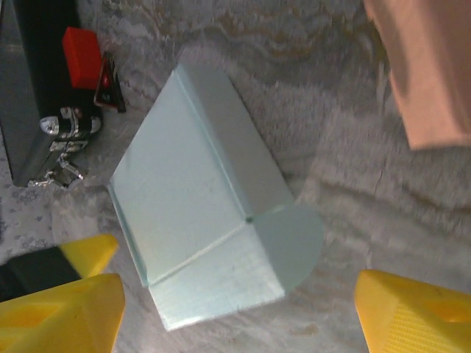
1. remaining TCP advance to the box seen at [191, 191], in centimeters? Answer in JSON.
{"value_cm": 8.4}
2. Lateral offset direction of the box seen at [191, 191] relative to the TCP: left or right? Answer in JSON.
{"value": "left"}
